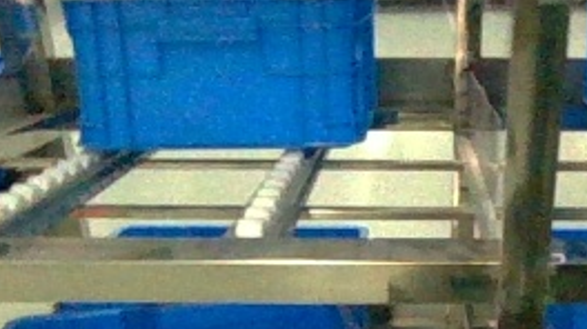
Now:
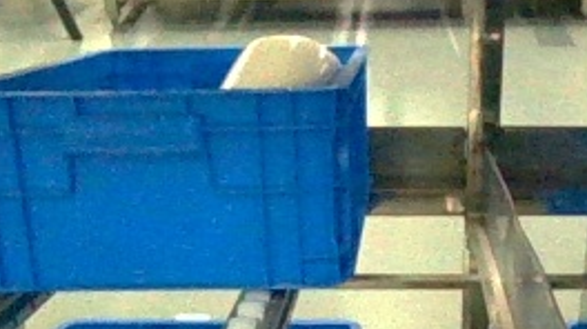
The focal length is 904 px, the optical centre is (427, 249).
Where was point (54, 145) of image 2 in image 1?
[150, 35]
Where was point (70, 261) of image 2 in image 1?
[158, 125]
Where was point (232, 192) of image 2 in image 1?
[277, 73]
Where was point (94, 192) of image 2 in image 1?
[177, 72]
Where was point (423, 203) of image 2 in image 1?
[419, 119]
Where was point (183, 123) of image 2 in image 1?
[244, 20]
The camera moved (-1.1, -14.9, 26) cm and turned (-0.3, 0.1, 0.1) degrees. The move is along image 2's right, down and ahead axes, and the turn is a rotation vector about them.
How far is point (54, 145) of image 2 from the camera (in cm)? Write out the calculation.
Match in image 1: (150, 35)
Lens distortion: small
Corrected for the turn = (150, 35) rotated by (0.3, -0.1, -0.1) degrees = (148, 30)
Shift in y = 30 − 145 = -115 px
Pixels from centre = 30 − 249 = -219 px
Depth = (focal length × move down − pixels from centre × move ahead) / shift = (904 × (-14.9) − (-219) × 26) / (-115) = (-13469.6 − (-5694)) / (-115) = -7775.6 / (-115) = 67.6 cm
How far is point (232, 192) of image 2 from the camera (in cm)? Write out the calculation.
Match in image 1: (277, 73)
Lens distortion: small
Corrected for the turn = (277, 73) rotated by (0.3, -0.1, -0.1) degrees = (275, 68)
Shift in y = 68 − 192 = -124 px
Pixels from centre = 68 − 249 = -181 px
Depth = (focal length × move down − pixels from centre × move ahead) / shift = (904 × (-14.9) − (-181) × 26) / (-124) = (-13469.6 − (-4706)) / (-124) = -8763.6 / (-124) = 70.7 cm
